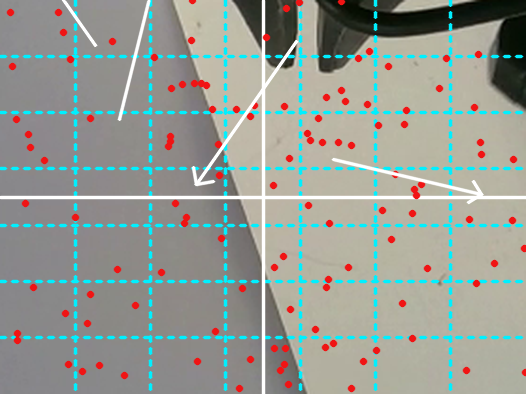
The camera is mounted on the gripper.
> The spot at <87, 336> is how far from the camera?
Approx. 0.542m.
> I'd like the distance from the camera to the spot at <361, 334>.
Approx. 0.581m.
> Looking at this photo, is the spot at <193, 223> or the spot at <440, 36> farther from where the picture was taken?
The spot at <193, 223>.
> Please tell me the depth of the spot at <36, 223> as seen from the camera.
Approx. 0.539m.
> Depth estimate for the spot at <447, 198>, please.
Approx. 0.502m.
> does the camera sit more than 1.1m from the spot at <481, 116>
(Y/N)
N.
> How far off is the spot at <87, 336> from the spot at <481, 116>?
Approx. 0.315m.
